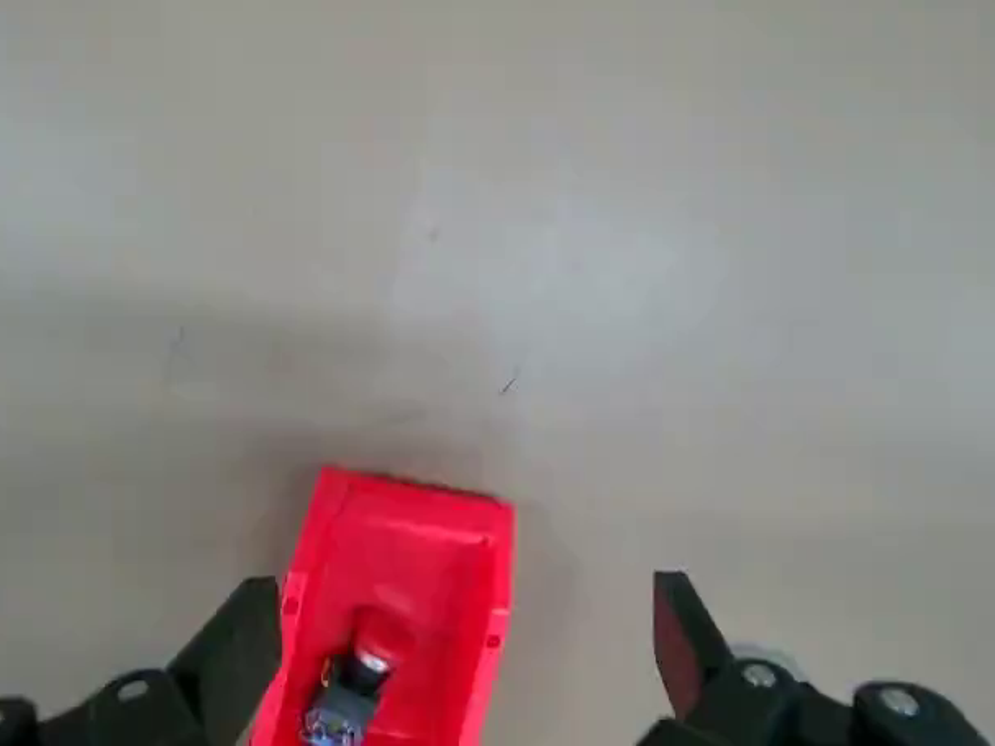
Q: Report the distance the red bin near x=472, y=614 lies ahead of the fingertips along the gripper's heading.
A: 19 cm in the pointing direction.
